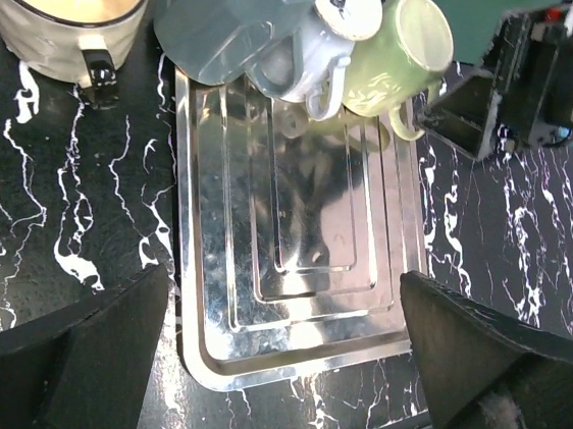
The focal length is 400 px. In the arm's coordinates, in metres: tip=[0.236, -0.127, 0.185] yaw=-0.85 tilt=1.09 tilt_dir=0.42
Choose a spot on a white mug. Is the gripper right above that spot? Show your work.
White mug: at (346, 13)
Where the gripper would land: (176, 279)
Gap right in the picture ≈ 0.096 m
Gap up in the picture ≈ 0.198 m
Picture right, in the arm's axes = (cos(yaw), sin(yaw)) = (cos(-0.85), sin(-0.85)) = (0.660, -0.751)
Picture up, in the arm's axes = (-sin(yaw), cos(yaw)) = (0.751, 0.660)
Move = gap right · picture right + gap up · picture up = 0.096 · (0.660, -0.751) + 0.198 · (0.751, 0.660) = (0.212, 0.059) m
Goal = tip + move = (0.236, -0.127) + (0.212, 0.059) = (0.448, -0.068) m
Distance to move = √(0.212² + 0.059²) = 0.220 m
Lined up (within 0.02 m)? 0.220 ≥ 0.02, so no
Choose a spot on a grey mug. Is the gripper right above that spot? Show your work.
Grey mug: at (223, 23)
Where the gripper would land: (176, 279)
Gap right in the picture ≈ 0.004 m
Gap up in the picture ≈ 0.165 m
Picture right, in the arm's axes = (cos(yaw), sin(yaw)) = (cos(-0.85), sin(-0.85)) = (0.660, -0.751)
Picture up, in the arm's axes = (-sin(yaw), cos(yaw)) = (0.751, 0.660)
Move = gap right · picture right + gap up · picture up = 0.004 · (0.660, -0.751) + 0.165 · (0.751, 0.660) = (0.127, 0.106) m
Goal = tip + move = (0.236, -0.127) + (0.127, 0.106) = (0.363, -0.021) m
Distance to move = √(0.127² + 0.106²) = 0.165 m
Lined up (within 0.02 m)? 0.165 ≥ 0.02, so no
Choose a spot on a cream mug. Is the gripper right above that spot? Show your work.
Cream mug: at (60, 23)
Where the gripper would land: (176, 279)
Gap right in the picture ≈ -0.086 m
Gap up in the picture ≈ 0.131 m
Picture right, in the arm's axes = (cos(yaw), sin(yaw)) = (cos(-0.85), sin(-0.85)) = (0.660, -0.751)
Picture up, in the arm's axes = (-sin(yaw), cos(yaw)) = (0.751, 0.660)
Move = gap right · picture right + gap up · picture up = -0.086 · (0.660, -0.751) + 0.131 · (0.751, 0.660) = (0.042, 0.151) m
Goal = tip + move = (0.236, -0.127) + (0.042, 0.151) = (0.278, 0.024) m
Distance to move = √(0.042² + 0.151²) = 0.157 m
Lined up (within 0.02 m)? 0.157 ≥ 0.02, so no
